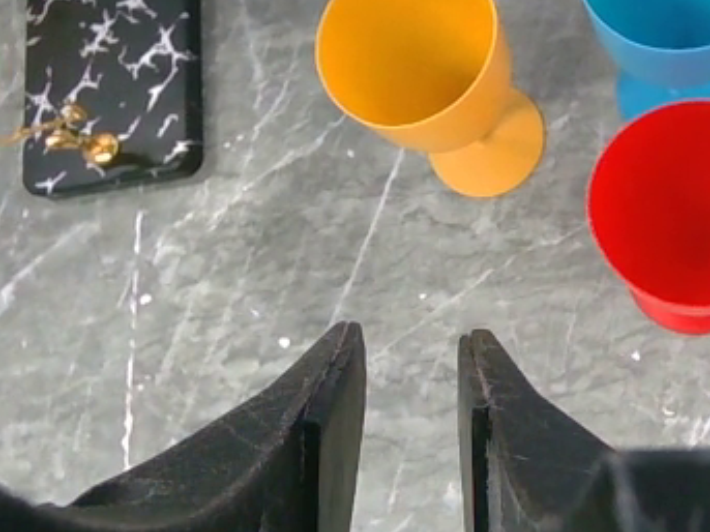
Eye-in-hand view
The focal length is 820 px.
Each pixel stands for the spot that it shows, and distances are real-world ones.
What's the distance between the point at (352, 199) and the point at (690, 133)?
25.3 cm
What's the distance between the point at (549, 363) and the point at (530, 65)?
18.6 cm
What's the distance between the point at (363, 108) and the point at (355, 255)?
15.8 cm
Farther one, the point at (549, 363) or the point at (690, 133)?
the point at (549, 363)
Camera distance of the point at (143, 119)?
58.2 cm
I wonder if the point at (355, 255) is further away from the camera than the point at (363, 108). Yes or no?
yes
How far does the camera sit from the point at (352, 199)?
53.6 cm
